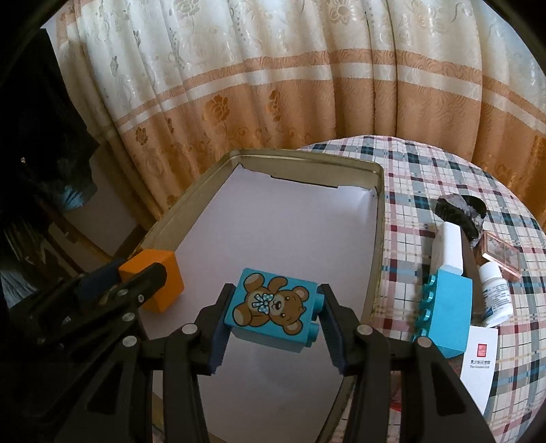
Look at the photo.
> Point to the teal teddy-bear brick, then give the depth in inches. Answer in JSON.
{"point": [273, 306], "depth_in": 4}
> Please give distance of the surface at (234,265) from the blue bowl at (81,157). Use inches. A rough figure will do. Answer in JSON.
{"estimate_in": null}
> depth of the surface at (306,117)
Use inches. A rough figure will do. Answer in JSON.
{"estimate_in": 18}
